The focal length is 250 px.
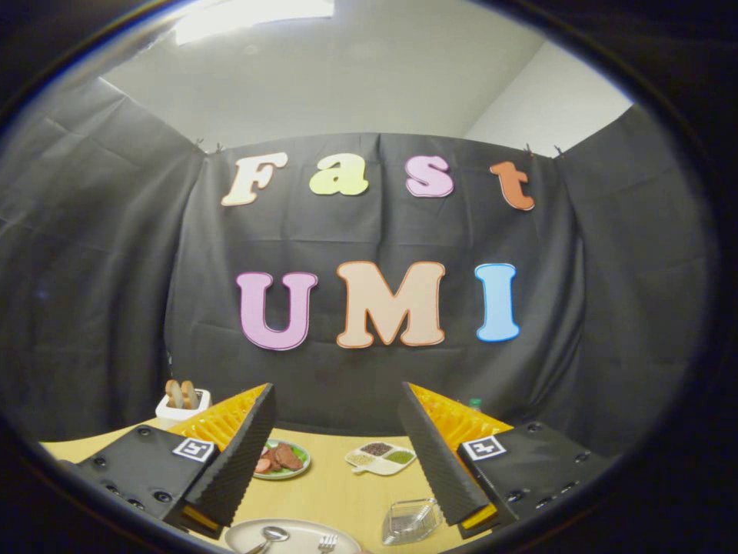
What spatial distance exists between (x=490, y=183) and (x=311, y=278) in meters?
0.775

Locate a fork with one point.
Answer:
(327, 543)

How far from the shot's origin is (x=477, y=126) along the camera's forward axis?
1.777 m

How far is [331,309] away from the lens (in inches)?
29.92

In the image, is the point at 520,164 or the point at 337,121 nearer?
the point at 520,164

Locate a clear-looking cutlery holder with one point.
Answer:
[412,520]

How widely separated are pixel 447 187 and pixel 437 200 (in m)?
0.083

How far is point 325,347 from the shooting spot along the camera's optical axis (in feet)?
2.421

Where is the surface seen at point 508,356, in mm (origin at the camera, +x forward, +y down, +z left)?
(701, 290, -467)

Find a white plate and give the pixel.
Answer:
[293, 537]

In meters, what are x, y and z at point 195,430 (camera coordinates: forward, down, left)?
(0.067, 0.074, 0.071)

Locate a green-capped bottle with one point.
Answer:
(475, 402)

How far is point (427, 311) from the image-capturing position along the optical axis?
74.8 centimetres

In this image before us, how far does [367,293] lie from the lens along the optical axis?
76.5 cm

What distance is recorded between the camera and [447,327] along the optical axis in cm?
73.8

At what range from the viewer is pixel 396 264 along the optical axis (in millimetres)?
786

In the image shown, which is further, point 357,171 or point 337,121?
point 337,121

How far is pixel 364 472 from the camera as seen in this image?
42.7 cm

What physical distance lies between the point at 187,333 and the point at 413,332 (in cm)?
82.0

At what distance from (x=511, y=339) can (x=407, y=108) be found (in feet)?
7.215

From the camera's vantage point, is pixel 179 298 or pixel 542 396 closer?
pixel 542 396
